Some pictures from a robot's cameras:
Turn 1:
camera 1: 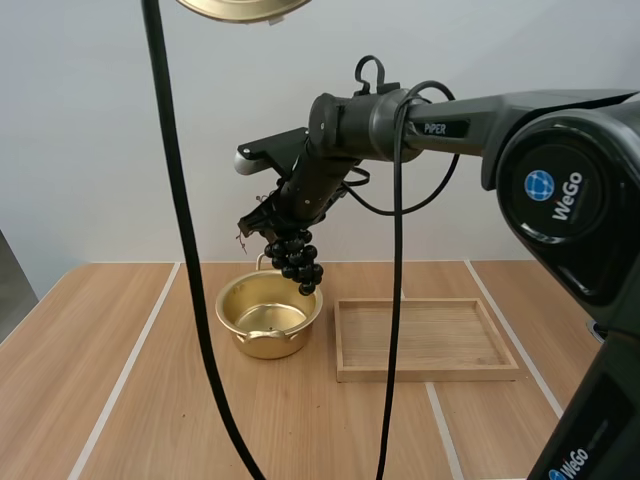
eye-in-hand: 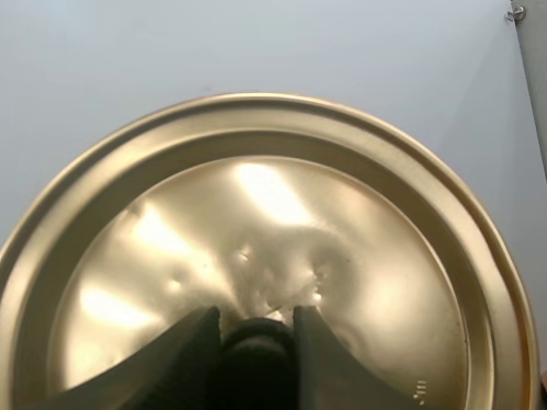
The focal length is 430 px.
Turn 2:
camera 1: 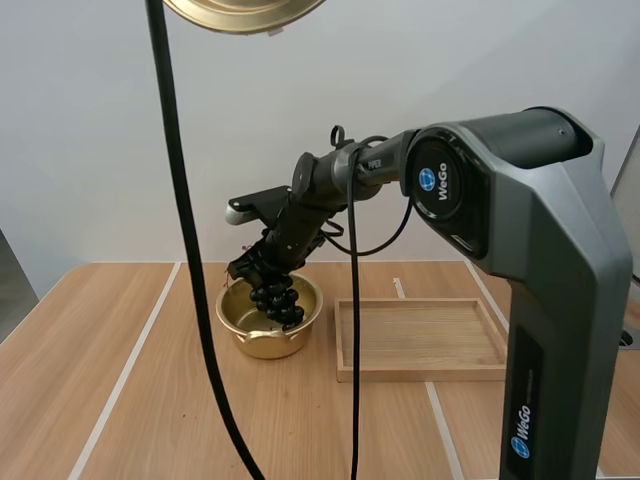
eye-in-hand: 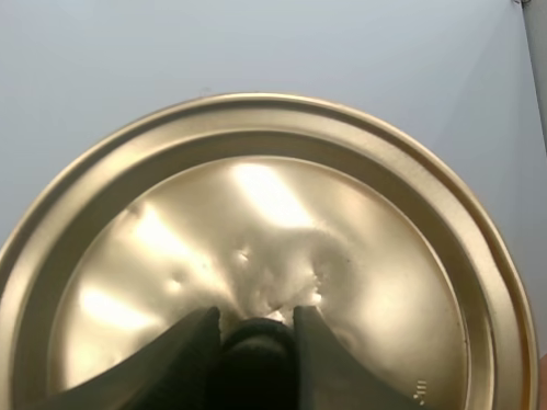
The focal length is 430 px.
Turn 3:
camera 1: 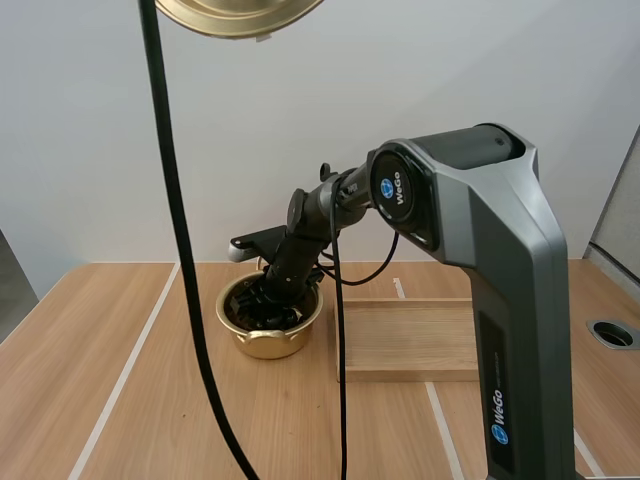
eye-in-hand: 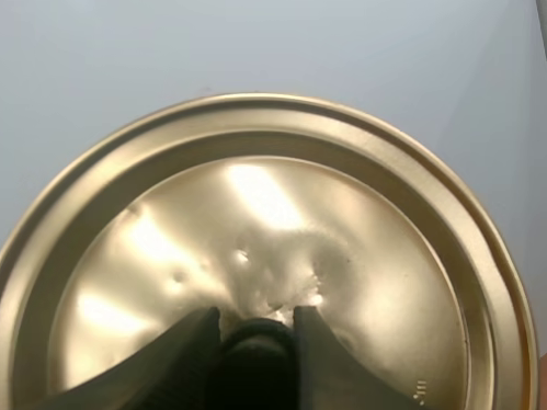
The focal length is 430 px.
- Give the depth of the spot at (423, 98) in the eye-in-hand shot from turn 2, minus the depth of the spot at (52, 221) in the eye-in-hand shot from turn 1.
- 439mm
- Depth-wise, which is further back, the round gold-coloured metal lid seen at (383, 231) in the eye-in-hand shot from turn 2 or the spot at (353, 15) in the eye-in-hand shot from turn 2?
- the spot at (353, 15) in the eye-in-hand shot from turn 2
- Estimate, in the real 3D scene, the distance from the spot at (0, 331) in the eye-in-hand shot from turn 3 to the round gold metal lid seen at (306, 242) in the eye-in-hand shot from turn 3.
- 97mm
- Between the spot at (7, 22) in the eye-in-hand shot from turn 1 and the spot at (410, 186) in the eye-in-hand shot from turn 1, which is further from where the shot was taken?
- the spot at (7, 22) in the eye-in-hand shot from turn 1
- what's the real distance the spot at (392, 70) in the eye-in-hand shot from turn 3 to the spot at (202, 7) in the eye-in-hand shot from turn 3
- 246mm
